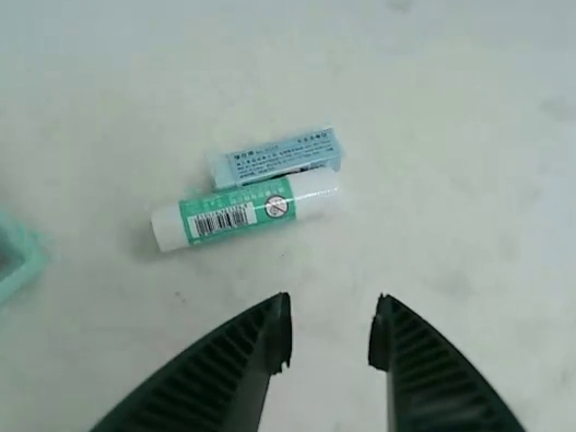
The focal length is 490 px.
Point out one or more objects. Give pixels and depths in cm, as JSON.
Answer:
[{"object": "pale blue eraser", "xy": [275, 156], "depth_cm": 22.5}, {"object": "green-labelled glue stick", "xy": [242, 212], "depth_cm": 21.4}]

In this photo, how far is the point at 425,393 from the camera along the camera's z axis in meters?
0.091

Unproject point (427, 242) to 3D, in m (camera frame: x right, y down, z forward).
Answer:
(0.068, 0.013, 0.237)

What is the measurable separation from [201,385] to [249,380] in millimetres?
12

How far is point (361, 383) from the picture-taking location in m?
0.210

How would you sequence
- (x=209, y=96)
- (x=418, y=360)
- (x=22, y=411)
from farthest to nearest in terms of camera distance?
(x=209, y=96) > (x=22, y=411) > (x=418, y=360)

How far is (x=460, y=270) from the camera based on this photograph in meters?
0.231

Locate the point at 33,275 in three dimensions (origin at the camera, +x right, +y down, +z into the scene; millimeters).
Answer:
(-114, 27, 229)

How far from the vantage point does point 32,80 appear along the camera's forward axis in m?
0.277

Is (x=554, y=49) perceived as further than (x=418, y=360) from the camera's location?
Yes

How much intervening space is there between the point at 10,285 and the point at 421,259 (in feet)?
0.612

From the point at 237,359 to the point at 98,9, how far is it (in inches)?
10.34

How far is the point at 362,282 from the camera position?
22.8 centimetres

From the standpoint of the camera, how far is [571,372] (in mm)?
212

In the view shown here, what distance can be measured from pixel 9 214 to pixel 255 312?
6.73 inches

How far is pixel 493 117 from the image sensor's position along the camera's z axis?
26.8 centimetres

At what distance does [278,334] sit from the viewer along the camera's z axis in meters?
0.124

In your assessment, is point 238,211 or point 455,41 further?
point 455,41
